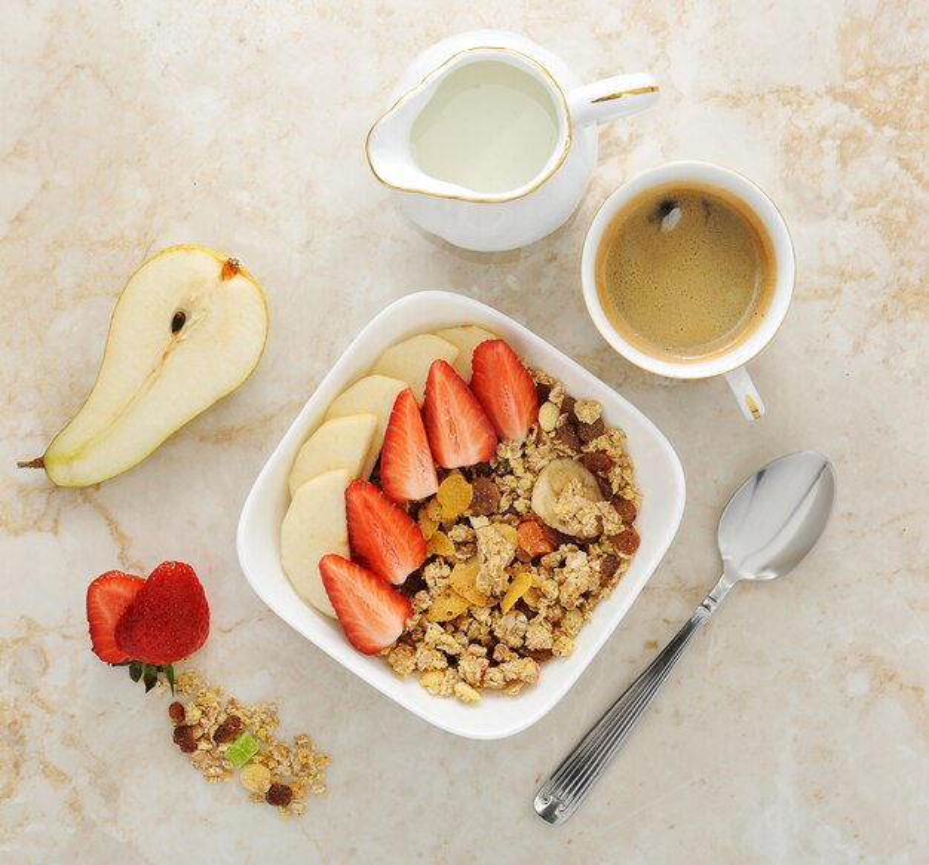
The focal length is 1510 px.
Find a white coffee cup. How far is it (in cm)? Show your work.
Location: (773, 307)
Edge pixels: (664, 165), (747, 417)
Apparent span = √((747 - 664)² + (417 - 165)²) = 265 px
True span ≈ 9.9 cm
Depth = focal length × true span / apparent span = 1510 × 9.9 / 265 = 56.4 cm
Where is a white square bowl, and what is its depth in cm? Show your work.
Location: (607, 612)
Edge pixels: (238, 536), (683, 500)
Apparent span = √((683 - 238)² + (536 - 500)²) = 446 px
True span ≈ 16.8 cm
Depth = focal length × true span / apparent span = 1510 × 16.8 / 446 = 56.9 cm
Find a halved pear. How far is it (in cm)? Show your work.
Location: (161, 361)
Edge pixels: (63, 485), (238, 263)
Apparent span = √((238 - 63)² + (485 - 263)²) = 283 px
True span ≈ 11.1 cm
Depth = focal length × true span / apparent span = 1510 × 11.1 / 283 = 59.2 cm
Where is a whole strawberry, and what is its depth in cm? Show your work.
Location: (165, 616)
Edge pixels: (138, 659), (193, 570)
Apparent span = √((193 - 138)² + (659 - 570)²) = 105 px
True span ≈ 4.1 cm
Depth = focal length × true span / apparent span = 1510 × 4.1 / 105 = 59.0 cm
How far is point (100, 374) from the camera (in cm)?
59.9
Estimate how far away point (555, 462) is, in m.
0.576
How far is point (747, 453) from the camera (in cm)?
60.8
